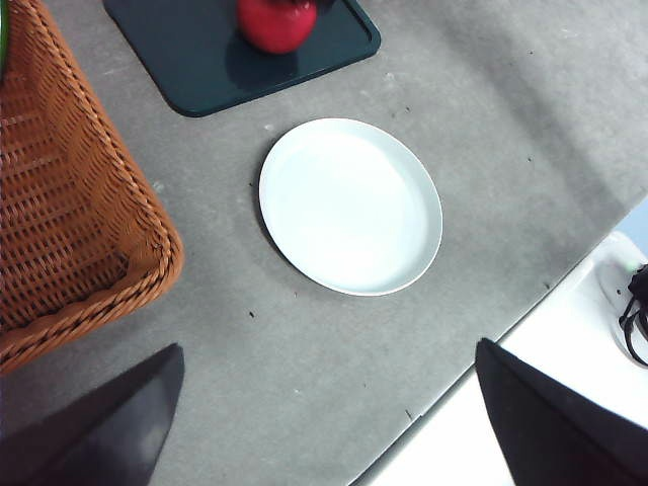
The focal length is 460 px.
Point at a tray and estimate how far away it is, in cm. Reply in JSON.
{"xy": [192, 62], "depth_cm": 45.6}
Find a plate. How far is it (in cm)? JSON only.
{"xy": [349, 205], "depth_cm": 45.4}
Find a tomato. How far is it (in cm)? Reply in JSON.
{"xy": [274, 21], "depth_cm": 45.0}
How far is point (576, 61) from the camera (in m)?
0.68
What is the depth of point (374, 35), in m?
0.55
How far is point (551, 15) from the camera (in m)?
0.70
